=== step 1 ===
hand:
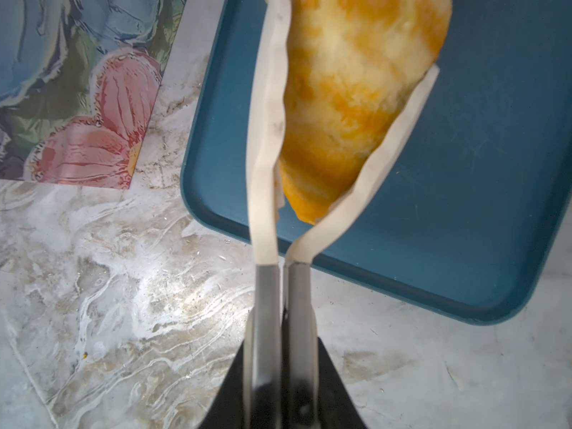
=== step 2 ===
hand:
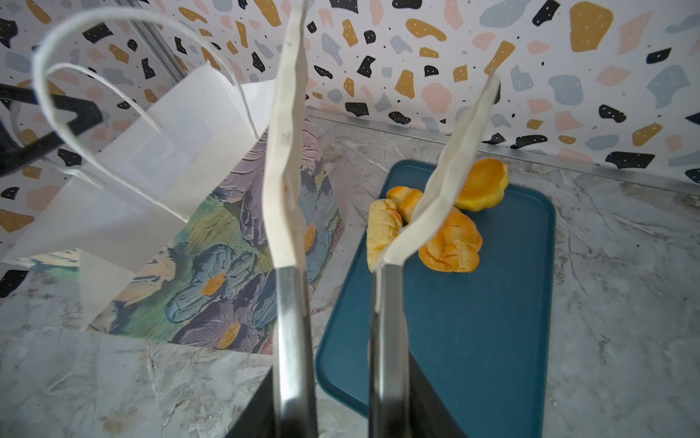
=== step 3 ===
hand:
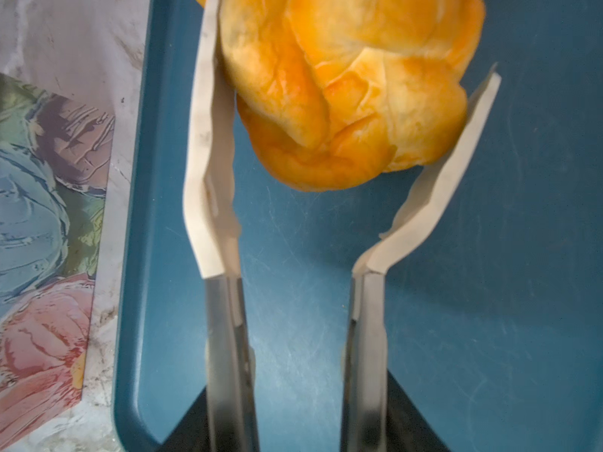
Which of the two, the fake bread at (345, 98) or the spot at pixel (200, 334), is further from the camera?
The spot at pixel (200, 334)
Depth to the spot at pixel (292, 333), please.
144 millimeters
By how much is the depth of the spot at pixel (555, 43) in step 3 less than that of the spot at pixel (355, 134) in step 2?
429 millimeters
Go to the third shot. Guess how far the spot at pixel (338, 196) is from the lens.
132 millimeters
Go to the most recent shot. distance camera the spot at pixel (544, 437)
117 millimeters
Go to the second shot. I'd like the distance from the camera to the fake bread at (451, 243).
338 millimeters
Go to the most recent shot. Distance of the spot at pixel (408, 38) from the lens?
69 millimeters
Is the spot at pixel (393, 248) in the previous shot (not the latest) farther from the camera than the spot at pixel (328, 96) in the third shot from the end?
No
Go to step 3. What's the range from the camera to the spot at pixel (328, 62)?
76 millimeters
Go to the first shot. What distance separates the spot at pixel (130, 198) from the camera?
210 millimeters
